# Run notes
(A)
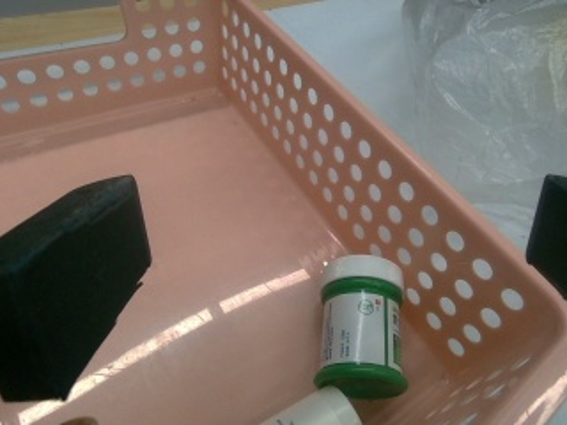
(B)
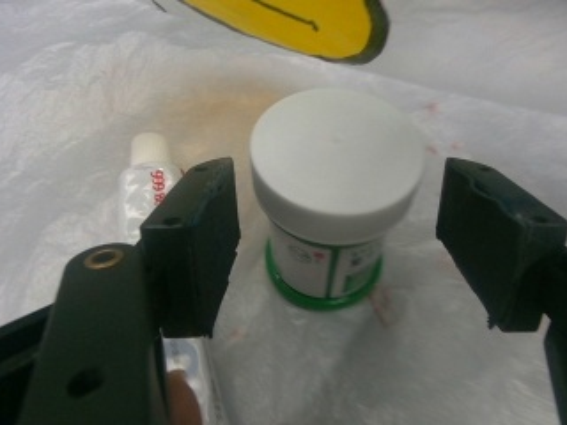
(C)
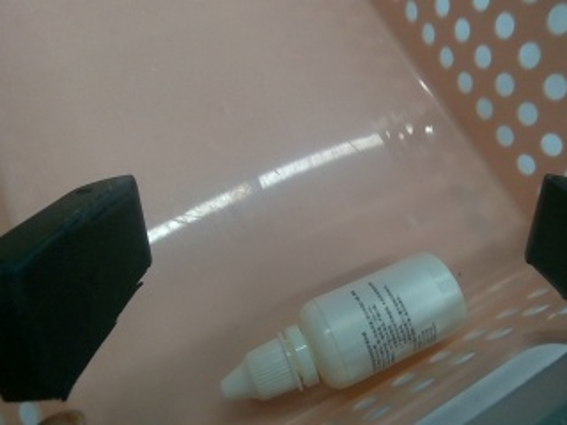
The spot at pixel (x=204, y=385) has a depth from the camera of 145 mm.
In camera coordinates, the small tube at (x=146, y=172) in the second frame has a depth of 129 mm.
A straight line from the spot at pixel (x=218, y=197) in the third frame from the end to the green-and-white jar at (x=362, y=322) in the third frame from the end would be 125 mm long.
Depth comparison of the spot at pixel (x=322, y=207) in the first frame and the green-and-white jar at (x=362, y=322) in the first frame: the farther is the spot at pixel (x=322, y=207) in the first frame.
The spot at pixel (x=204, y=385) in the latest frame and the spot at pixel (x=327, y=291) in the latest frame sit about 57 mm from each other.
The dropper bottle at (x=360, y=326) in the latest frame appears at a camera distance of 121 mm.
